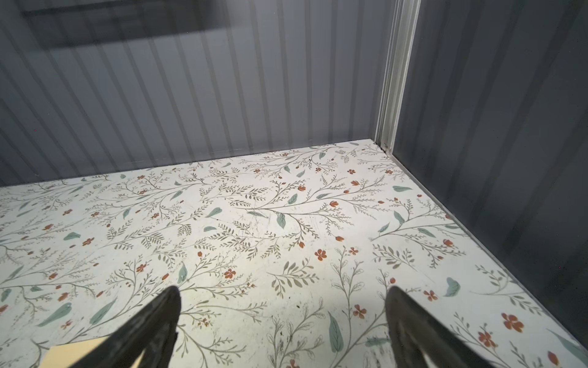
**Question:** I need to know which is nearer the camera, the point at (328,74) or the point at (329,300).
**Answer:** The point at (329,300).

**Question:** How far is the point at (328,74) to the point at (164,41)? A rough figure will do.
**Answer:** About 37 centimeters.

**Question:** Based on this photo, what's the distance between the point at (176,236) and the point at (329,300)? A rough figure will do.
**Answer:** About 26 centimeters.

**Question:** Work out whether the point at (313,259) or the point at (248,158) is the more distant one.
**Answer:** The point at (248,158).

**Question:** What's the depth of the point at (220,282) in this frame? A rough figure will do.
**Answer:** About 27 centimeters.

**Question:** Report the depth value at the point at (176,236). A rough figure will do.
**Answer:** About 35 centimeters.

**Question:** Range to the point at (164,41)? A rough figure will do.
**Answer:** About 44 centimeters.

